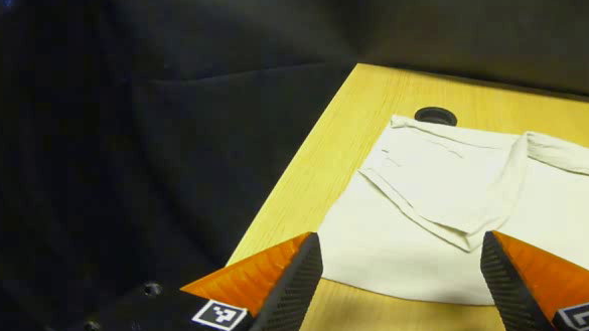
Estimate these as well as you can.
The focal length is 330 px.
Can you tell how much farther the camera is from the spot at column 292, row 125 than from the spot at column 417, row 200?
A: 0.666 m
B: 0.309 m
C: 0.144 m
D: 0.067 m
B: 0.309 m
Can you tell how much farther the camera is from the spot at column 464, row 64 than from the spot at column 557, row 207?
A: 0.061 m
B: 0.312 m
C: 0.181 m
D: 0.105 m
C: 0.181 m
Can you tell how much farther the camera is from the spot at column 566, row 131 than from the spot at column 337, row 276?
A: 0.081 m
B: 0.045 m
A: 0.081 m
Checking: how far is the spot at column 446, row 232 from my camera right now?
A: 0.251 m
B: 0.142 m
A: 0.251 m
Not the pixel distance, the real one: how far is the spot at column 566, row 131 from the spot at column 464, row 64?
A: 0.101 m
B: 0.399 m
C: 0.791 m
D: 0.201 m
D: 0.201 m
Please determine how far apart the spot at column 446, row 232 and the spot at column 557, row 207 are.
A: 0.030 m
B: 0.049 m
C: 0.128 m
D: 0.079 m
C: 0.128 m
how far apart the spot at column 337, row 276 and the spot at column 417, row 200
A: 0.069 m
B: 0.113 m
B: 0.113 m
